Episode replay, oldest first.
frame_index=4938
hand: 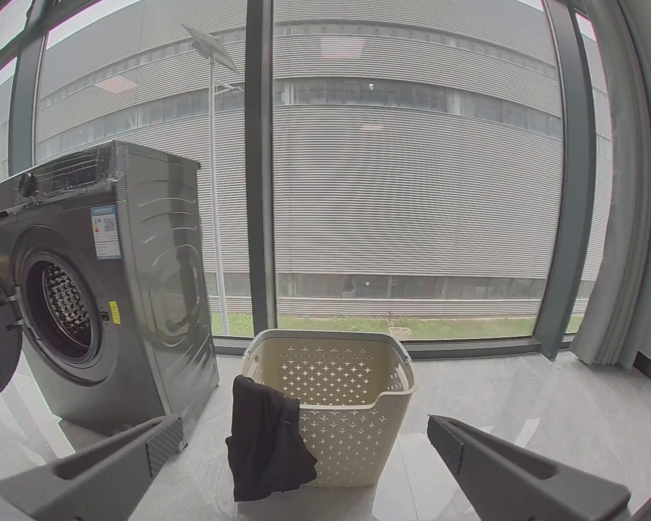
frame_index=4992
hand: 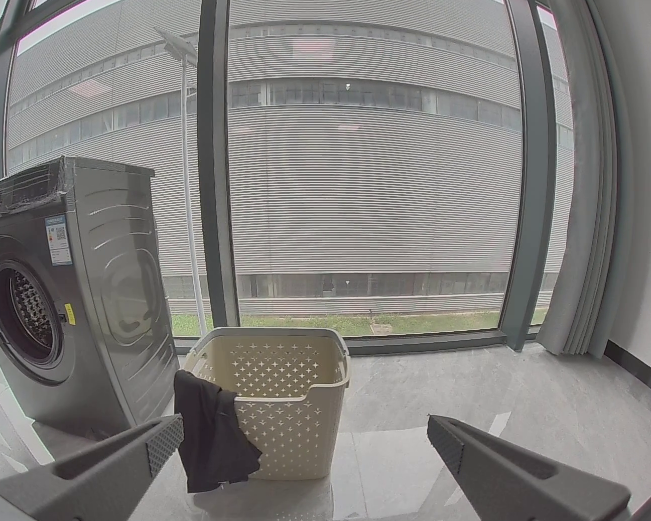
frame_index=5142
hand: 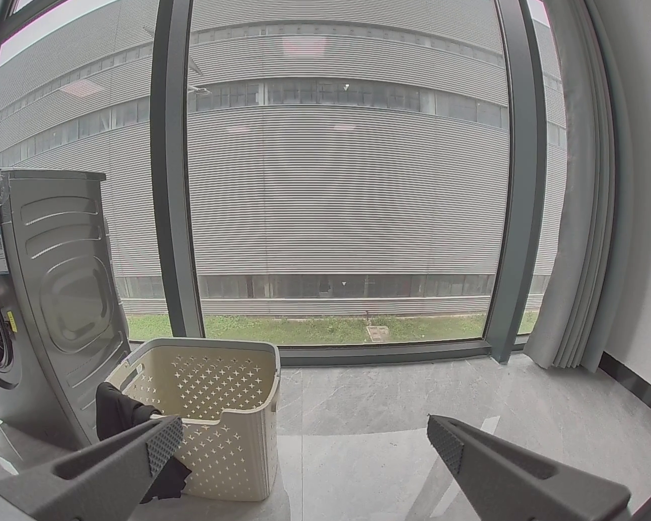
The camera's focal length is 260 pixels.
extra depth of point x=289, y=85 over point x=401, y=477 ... 331 millimeters
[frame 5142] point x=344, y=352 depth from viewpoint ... 1134 millimeters
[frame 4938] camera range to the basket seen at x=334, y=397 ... 727 millimeters
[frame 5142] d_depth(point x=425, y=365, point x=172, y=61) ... 378 millimeters
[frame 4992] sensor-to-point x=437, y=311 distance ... 1265 millimeters
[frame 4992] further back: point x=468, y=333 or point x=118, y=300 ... Point x=468, y=333
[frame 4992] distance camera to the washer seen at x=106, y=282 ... 516 millimeters
